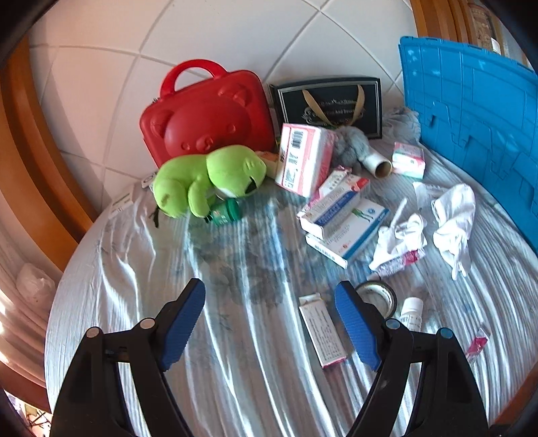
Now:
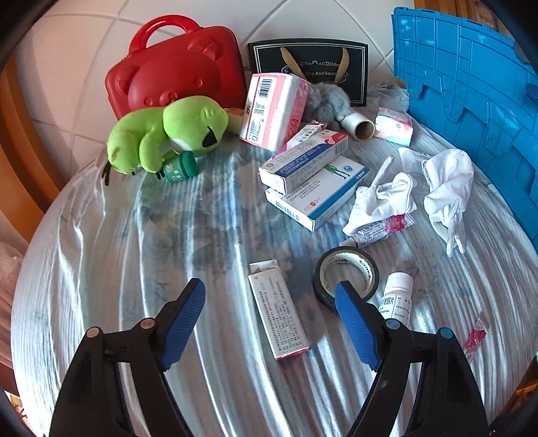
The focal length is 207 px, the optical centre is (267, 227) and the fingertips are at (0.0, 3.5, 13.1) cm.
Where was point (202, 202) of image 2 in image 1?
[250, 245]
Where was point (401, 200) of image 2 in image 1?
[414, 239]
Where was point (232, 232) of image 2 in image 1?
[280, 272]
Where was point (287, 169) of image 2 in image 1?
[324, 218]
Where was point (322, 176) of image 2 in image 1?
[351, 220]
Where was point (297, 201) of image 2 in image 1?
[333, 245]
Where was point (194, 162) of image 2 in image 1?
[237, 206]
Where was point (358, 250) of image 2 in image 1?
[381, 282]
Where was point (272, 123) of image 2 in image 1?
[305, 172]
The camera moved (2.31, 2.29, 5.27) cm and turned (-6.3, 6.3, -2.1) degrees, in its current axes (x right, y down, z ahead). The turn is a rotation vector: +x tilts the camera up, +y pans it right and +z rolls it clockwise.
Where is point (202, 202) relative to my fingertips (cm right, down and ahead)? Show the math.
In image 1: (250, 245)
Lens distortion: too large to triangulate
Depth ≈ 25.3 cm
Right of the camera ≈ -8.3 cm
Down from the camera ≈ -3.2 cm
Offset = (right, down, depth) - fingertips = (-8.3, -3.2, 25.3) - (0.0, 3.5, 13.1) = (-8.3, -6.7, 12.2) cm
Would closing now pinch that exact spot? no
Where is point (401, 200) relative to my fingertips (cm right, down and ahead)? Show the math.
In image 1: (414, 239)
Lens distortion: too large to triangulate
Depth ≈ 16.8 cm
Right of the camera ≈ 12.8 cm
Down from the camera ≈ -2.6 cm
Offset = (right, down, depth) - fingertips = (12.8, -2.6, 16.8) - (0.0, 3.5, 13.1) = (12.8, -6.1, 3.7) cm
Would closing now pinch that exact spot? no
